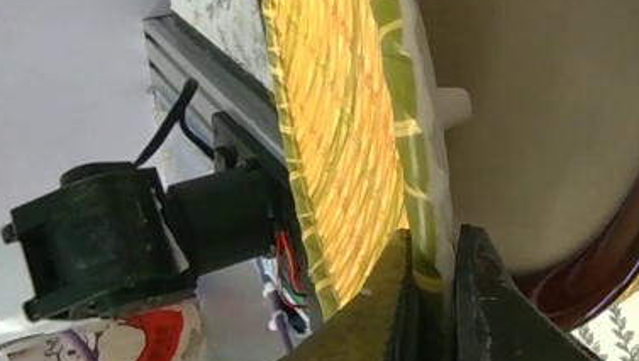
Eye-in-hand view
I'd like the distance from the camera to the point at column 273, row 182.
about 20in
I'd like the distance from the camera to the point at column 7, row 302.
about 18in
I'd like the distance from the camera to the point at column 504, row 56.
about 7in
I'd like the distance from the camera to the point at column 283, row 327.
about 23in
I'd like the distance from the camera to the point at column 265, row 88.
about 20in
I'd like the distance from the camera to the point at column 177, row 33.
about 27in
